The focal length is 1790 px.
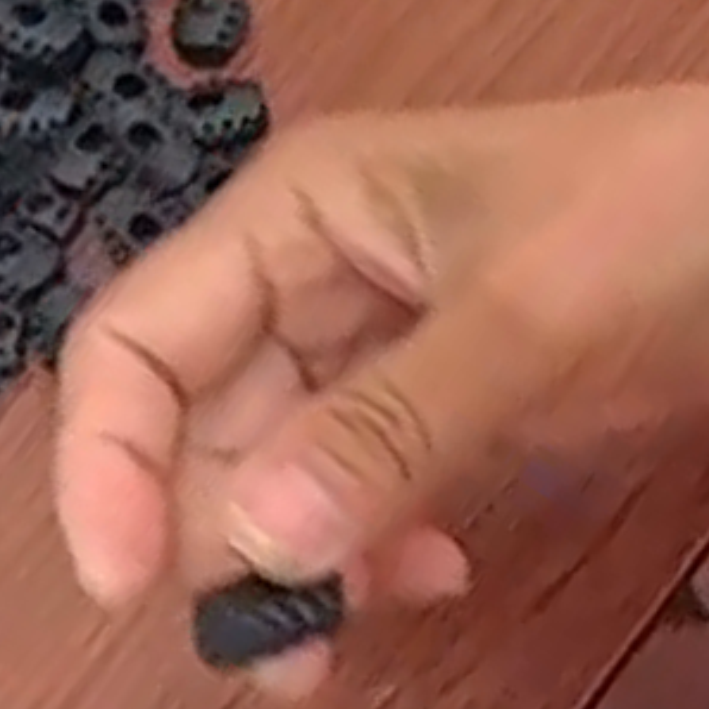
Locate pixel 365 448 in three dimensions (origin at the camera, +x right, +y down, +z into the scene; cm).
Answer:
(0.2, 1.4, 26.1)

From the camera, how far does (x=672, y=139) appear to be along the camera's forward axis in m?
0.274

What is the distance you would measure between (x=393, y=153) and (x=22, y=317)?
0.458 feet

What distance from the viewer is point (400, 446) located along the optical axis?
0.260 meters

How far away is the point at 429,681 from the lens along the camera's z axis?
0.351 m

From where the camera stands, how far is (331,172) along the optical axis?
0.280 metres

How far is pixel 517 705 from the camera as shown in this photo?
0.351m

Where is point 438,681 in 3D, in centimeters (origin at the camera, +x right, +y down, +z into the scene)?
(1.7, 6.4, 35.1)

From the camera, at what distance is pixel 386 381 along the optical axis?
0.262 meters

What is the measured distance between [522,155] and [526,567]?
0.109 m

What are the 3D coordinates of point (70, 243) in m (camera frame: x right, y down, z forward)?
(-0.062, -0.024, 0.398)

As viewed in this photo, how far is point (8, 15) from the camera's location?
41.6 cm

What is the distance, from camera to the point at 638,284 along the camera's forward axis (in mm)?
261

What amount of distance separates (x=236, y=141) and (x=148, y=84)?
25mm

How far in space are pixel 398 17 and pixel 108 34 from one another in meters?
0.068

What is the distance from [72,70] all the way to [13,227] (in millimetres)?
40

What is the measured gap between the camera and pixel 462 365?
260mm
